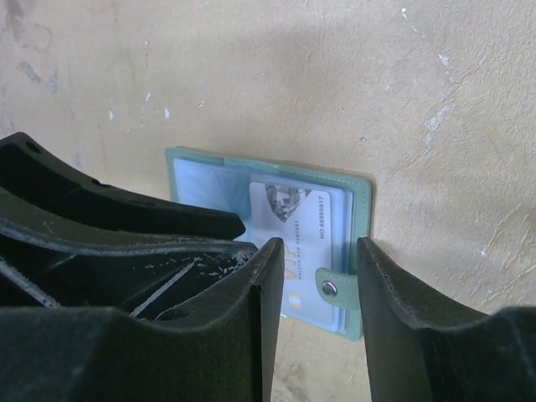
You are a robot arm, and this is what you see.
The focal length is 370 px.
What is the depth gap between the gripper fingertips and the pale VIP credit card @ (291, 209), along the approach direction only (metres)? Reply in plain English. Ignoring sideways offset, the pale VIP credit card @ (291, 209) is ahead of the fingertips along the approach axis by 0.050 m.
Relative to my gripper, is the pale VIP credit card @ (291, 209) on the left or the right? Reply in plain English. The pale VIP credit card @ (291, 209) lies to the gripper's left.
